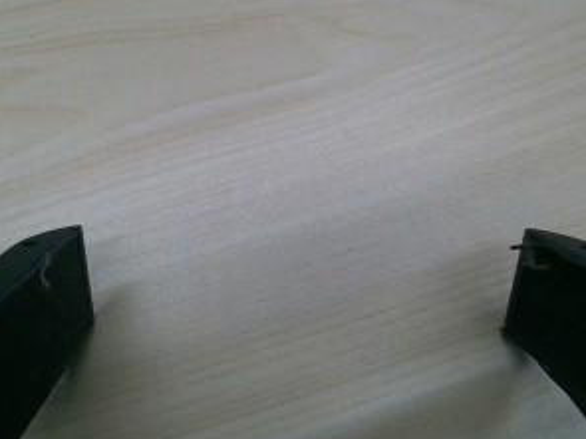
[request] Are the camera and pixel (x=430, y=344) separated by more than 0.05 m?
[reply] Yep.
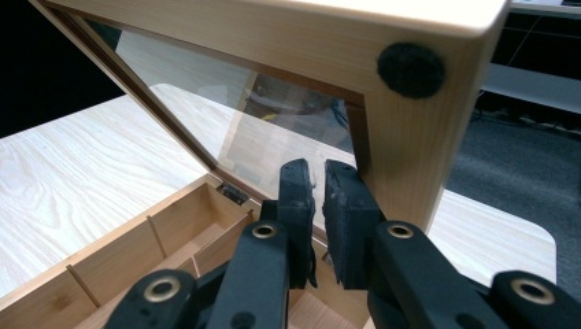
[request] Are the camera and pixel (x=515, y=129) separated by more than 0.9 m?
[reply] Yep.
